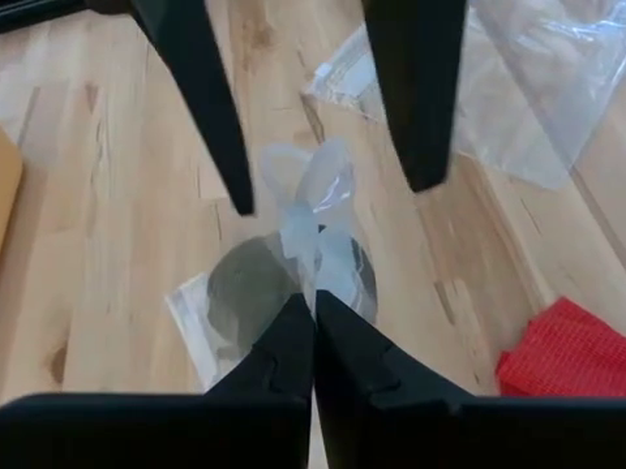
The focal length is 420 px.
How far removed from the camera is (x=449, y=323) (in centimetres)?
25.6

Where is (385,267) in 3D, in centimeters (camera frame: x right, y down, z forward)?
(4.6, 2.1, 27.8)

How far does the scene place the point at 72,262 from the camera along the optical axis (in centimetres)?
30.9

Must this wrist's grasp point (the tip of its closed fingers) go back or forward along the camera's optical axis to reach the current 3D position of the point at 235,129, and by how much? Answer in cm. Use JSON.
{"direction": "back", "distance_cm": 2.8}

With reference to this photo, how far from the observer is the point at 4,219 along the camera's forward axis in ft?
1.057

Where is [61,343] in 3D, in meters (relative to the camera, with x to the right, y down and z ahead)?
(-0.174, 0.076, 0.277)

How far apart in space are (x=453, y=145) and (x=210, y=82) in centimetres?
27.1

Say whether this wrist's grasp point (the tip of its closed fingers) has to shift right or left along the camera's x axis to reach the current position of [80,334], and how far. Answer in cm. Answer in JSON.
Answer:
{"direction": "left", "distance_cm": 16.2}

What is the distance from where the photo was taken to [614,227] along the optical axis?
0.896 ft

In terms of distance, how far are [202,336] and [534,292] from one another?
20.4 cm

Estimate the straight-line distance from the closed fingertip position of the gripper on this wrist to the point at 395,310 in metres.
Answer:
0.163

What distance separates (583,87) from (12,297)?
45.6 cm

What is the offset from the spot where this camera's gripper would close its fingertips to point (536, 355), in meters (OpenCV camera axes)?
(0.114, 0.042, 0.115)

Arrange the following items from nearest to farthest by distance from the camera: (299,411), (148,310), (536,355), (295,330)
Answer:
(299,411) → (295,330) → (536,355) → (148,310)

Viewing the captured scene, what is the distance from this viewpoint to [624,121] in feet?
1.019

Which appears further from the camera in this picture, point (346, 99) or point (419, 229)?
point (346, 99)

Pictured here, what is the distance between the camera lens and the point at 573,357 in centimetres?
22.2

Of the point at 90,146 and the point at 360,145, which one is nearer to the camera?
the point at 360,145

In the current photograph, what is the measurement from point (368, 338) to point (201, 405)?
0.048 m

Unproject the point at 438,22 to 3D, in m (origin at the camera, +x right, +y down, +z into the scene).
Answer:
(0.023, -0.040, 0.082)

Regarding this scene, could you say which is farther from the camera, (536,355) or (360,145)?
(360,145)

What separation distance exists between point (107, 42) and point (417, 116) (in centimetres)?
47.5

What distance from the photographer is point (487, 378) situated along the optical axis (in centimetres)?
23.8

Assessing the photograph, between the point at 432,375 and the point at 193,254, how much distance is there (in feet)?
0.843

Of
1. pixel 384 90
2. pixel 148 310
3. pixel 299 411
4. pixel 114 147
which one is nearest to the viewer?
pixel 299 411

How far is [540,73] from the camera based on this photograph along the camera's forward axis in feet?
1.123

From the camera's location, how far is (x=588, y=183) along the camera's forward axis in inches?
11.44
